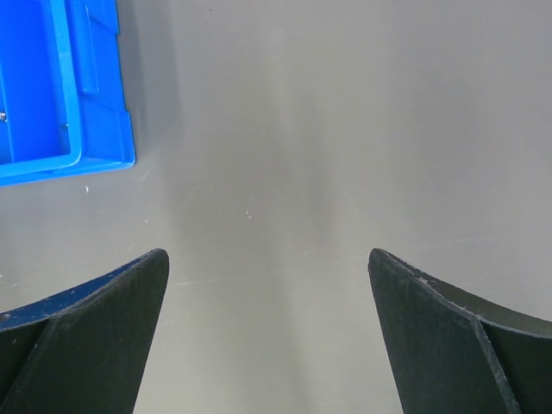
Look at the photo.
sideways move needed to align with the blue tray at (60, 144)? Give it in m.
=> 0.226 meters left, more or less.
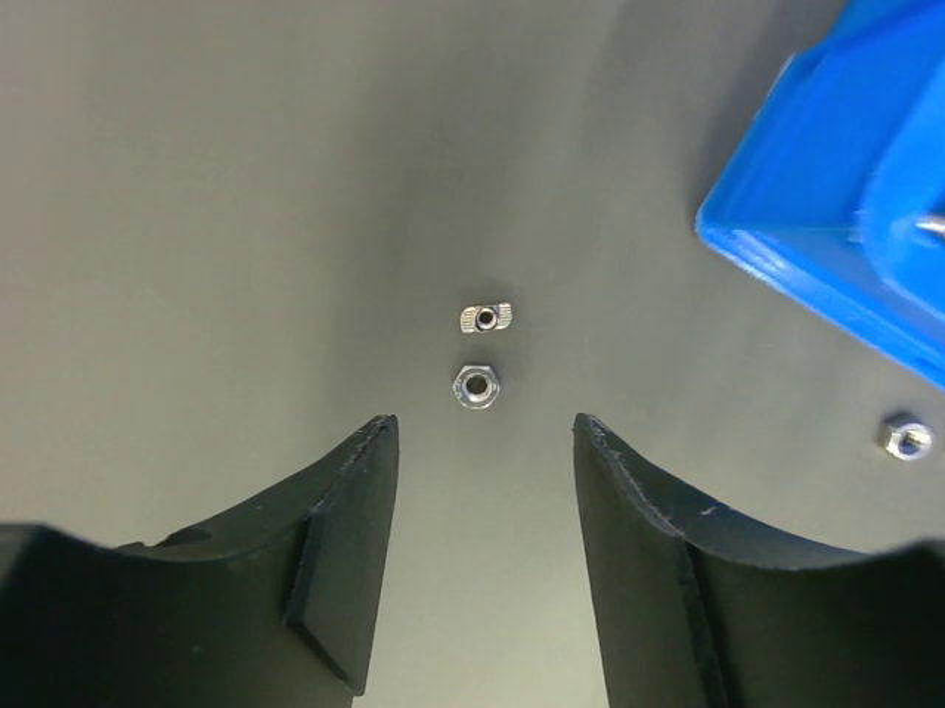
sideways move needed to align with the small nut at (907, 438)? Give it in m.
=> 0.140 meters right, more or less.
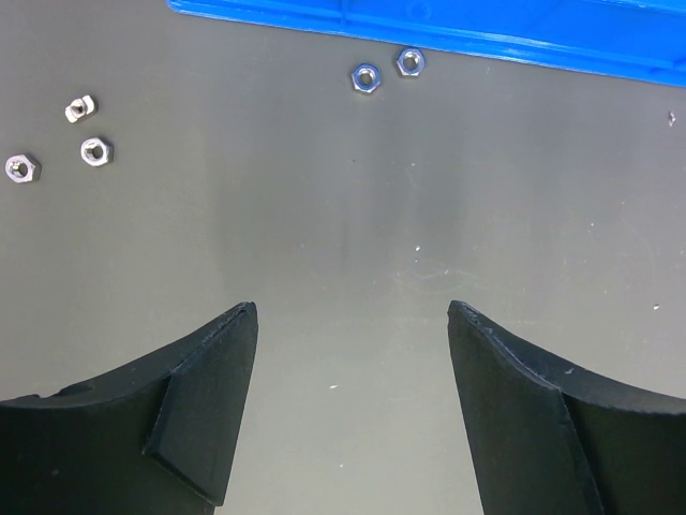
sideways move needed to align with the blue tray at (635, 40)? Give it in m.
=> 0.120 meters right, more or less.
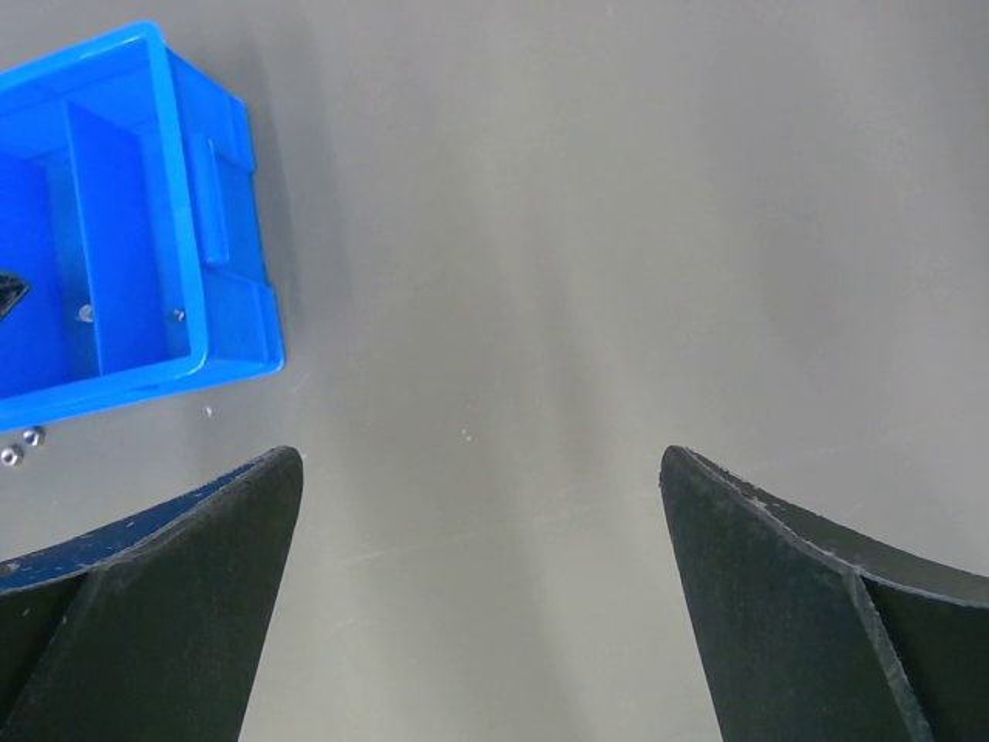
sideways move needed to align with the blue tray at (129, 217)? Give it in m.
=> 0.238 meters left, more or less.
